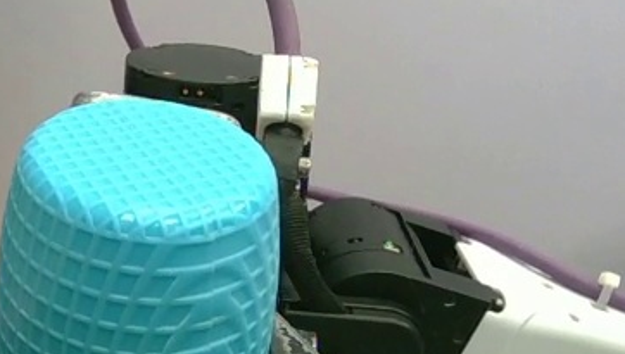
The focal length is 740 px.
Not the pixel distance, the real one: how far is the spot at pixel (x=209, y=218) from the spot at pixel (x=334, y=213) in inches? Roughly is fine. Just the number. 9
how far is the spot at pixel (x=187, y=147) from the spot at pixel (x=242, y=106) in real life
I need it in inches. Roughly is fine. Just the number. 6
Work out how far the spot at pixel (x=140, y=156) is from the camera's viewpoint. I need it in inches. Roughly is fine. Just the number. 4
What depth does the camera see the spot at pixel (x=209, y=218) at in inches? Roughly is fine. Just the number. 3
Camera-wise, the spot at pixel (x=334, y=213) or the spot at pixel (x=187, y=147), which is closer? spot at pixel (x=187, y=147)
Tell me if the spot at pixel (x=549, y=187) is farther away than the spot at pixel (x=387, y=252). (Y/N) Y.
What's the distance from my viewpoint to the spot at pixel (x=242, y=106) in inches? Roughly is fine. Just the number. 9
